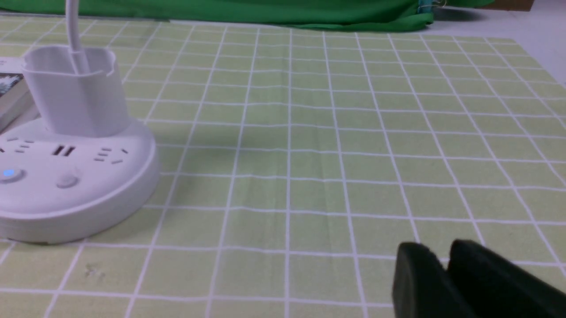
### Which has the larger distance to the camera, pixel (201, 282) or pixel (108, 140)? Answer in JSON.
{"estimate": "pixel (108, 140)"}

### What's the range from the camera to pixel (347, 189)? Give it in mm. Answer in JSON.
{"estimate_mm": 346}

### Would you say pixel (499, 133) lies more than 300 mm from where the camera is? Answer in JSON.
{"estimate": true}

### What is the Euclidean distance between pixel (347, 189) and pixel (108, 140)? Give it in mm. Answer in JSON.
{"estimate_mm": 200}

